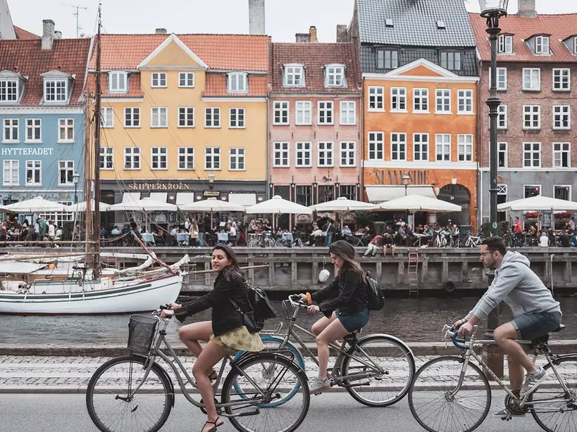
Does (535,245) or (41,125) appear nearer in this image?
(535,245)

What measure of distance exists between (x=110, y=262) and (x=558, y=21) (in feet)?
108

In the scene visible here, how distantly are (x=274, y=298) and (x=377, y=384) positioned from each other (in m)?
22.3

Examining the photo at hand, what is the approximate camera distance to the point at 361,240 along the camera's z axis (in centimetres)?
3396

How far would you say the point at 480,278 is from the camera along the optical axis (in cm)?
3160

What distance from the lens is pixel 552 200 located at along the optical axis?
34660 millimetres

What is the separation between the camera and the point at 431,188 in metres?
46.7

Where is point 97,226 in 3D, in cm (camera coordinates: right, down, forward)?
(-624, 34, 2749)

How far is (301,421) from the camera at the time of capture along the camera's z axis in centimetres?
752

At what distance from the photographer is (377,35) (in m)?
48.3

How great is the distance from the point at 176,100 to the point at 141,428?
40.8 metres

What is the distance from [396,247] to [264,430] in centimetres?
2522

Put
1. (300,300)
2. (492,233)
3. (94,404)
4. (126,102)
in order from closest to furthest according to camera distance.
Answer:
(94,404), (300,300), (492,233), (126,102)

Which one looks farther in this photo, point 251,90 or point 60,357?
point 251,90

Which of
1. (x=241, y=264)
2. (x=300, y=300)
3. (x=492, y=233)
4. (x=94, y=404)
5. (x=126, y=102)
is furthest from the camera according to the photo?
(x=126, y=102)

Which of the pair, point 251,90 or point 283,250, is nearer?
point 283,250

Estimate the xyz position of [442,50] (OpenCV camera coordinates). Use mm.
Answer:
(8687, -9397, 48227)

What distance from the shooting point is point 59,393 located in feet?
30.8

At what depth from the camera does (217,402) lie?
24.5ft

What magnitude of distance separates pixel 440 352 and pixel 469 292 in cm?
2067

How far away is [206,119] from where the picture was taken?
47.2 meters

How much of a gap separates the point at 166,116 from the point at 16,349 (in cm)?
3598

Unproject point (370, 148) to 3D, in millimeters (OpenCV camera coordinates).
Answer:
(4527, -3735, 47176)
